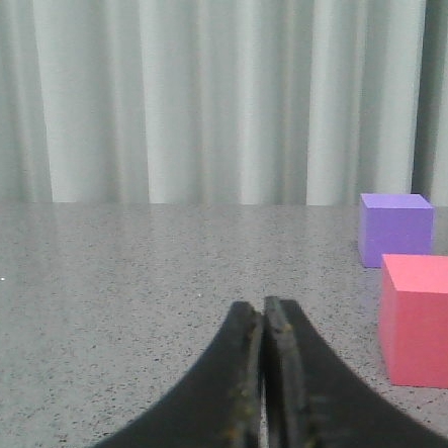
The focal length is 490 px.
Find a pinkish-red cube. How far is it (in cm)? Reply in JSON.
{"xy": [444, 307], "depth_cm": 27.9}
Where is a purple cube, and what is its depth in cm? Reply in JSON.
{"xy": [396, 221], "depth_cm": 46.6}
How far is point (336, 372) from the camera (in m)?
0.084
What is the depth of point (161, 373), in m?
0.309
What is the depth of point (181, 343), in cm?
34.3
